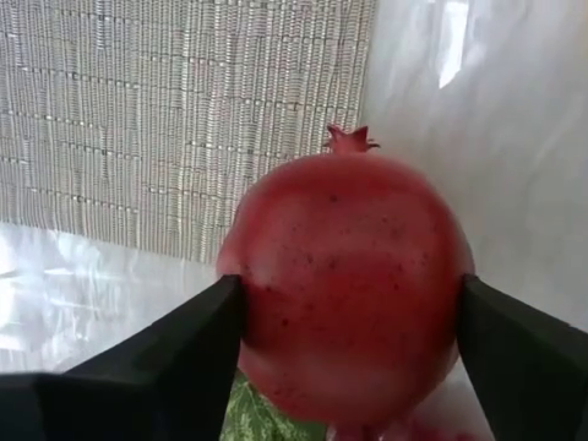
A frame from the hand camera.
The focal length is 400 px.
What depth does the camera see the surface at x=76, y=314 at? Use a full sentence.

The depth of the surface at x=76, y=314 is 0.218m.

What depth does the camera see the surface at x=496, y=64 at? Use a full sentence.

The depth of the surface at x=496, y=64 is 0.149m.

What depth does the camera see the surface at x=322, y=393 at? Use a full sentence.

The depth of the surface at x=322, y=393 is 0.095m.

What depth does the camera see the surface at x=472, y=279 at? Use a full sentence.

The depth of the surface at x=472, y=279 is 0.100m.

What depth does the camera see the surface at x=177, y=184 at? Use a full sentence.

The depth of the surface at x=177, y=184 is 0.187m.

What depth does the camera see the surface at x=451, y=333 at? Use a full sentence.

The depth of the surface at x=451, y=333 is 0.098m.

